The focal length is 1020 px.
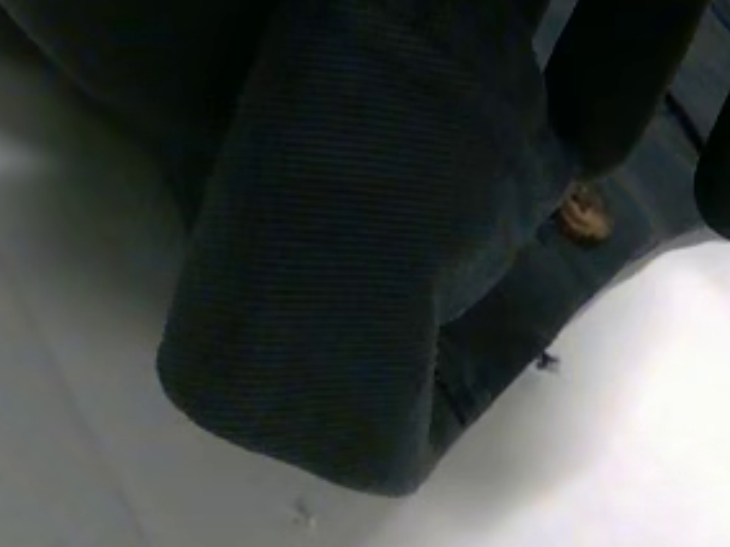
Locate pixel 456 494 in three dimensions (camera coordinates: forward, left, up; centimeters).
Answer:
(15.5, -1.4, -3.3)

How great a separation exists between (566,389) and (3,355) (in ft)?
0.34

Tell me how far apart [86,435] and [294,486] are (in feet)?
0.09

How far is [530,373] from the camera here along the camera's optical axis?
18.8 cm

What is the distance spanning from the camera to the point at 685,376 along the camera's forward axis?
22.2cm

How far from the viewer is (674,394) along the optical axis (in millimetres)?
214

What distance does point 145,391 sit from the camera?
0.14m

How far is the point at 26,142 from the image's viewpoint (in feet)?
0.51

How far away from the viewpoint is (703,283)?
26.3cm

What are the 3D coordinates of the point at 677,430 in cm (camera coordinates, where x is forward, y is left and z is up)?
(20.4, -6.3, -3.2)

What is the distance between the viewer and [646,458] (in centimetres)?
19.0

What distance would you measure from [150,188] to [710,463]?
0.12 m

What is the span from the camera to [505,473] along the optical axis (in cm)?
16.4

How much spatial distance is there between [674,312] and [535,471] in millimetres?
88

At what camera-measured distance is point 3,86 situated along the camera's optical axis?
0.524 feet

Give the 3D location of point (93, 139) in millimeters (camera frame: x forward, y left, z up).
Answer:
(163, 43, 21)
